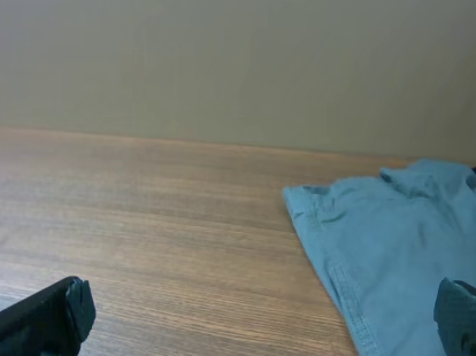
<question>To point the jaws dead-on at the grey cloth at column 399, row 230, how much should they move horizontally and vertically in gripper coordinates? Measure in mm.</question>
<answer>Move 143 millimeters right and 164 millimeters down.</answer>
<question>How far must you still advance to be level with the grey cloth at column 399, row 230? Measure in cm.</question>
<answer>Approx. 26.2 centimeters.</answer>
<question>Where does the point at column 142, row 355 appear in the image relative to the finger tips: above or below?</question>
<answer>In the image, the point at column 142, row 355 is below the finger tips.</answer>
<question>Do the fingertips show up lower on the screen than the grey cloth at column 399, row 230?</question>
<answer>Yes.</answer>
